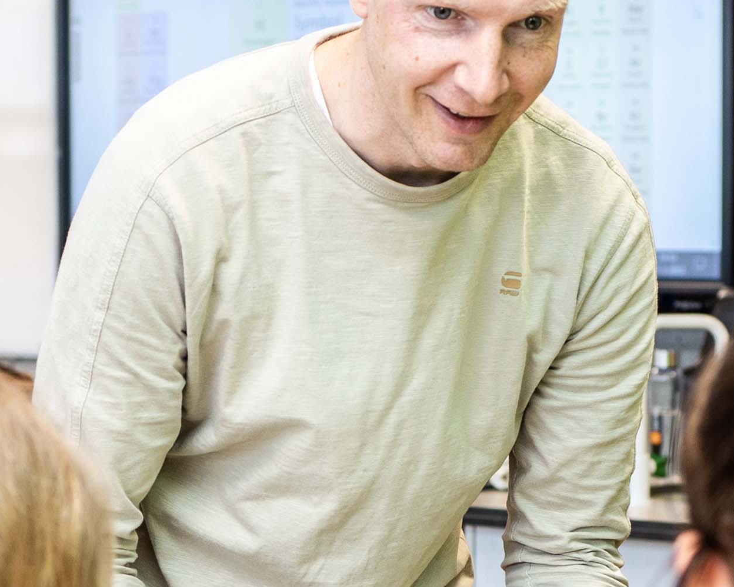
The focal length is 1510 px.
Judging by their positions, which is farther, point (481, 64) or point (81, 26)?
point (81, 26)

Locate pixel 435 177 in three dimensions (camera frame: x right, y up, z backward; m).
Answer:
(0.06, 0.11, -1.40)

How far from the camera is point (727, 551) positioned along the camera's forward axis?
0.73 m

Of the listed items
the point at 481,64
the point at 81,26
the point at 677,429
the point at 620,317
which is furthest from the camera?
the point at 81,26

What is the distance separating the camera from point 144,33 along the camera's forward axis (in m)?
3.62

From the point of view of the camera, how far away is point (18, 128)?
158 inches

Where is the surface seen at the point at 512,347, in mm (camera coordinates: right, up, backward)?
(137, -51, -1421)

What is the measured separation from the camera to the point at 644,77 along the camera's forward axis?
3.14 m

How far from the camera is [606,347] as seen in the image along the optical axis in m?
1.46

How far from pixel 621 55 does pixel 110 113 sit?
1.25m

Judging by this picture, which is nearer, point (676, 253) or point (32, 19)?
point (676, 253)

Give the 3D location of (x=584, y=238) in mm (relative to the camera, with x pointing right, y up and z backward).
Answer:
(209, 53, -1446)

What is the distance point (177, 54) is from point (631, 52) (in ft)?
3.56

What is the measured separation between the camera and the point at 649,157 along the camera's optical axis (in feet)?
10.3

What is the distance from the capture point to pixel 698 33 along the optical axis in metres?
3.09

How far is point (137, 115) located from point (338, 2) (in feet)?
6.95

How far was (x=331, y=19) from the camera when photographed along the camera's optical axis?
344 centimetres

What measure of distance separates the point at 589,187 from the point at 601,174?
0.02 metres

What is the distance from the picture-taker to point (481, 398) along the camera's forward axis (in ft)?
4.64

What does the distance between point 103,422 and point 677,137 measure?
2.08 m

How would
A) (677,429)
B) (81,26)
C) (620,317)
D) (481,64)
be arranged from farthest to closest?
(81,26) → (677,429) → (620,317) → (481,64)

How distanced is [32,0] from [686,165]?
5.94ft
